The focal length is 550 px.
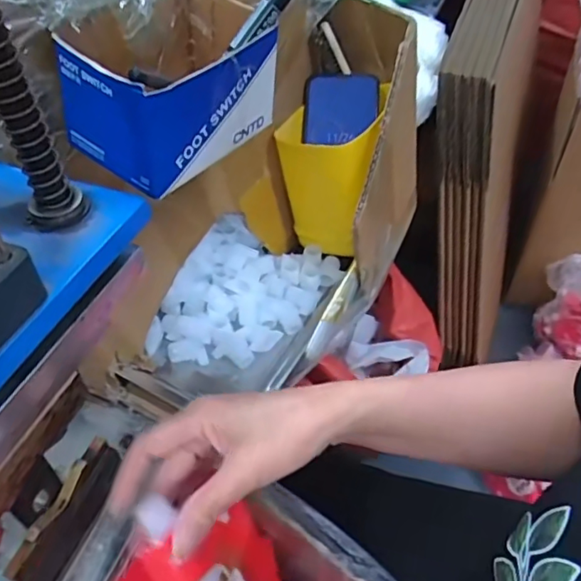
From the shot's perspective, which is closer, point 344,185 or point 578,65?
point 344,185

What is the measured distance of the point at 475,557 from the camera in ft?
1.682

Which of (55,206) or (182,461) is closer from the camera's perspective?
(55,206)

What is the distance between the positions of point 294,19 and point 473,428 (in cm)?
42.7

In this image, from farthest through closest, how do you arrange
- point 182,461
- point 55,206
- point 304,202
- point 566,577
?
point 304,202 → point 182,461 → point 55,206 → point 566,577

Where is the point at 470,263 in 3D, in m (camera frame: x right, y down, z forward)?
(0.329, -0.049, 1.016)

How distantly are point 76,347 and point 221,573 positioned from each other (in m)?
0.234

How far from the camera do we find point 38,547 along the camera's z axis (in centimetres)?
36.0

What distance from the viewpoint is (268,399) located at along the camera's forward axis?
341 millimetres

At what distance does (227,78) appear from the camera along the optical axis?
1.065ft

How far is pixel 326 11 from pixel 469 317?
68.8 centimetres

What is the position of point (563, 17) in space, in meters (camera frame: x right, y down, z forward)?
(0.790, -0.790, 1.590)

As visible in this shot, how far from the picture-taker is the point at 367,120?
578 millimetres

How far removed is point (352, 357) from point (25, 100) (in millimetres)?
814

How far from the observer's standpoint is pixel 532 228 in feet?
4.359

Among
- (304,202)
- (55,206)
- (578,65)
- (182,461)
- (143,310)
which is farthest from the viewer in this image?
(578,65)

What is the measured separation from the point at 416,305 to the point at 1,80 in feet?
3.011

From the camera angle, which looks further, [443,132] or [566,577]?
[443,132]

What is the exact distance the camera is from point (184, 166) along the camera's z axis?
33.8cm

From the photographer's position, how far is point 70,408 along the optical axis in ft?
1.118

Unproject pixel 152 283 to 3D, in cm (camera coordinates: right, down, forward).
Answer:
(-12.1, -0.7, 48.4)

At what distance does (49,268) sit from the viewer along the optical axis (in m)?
0.275

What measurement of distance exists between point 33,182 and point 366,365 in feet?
2.629
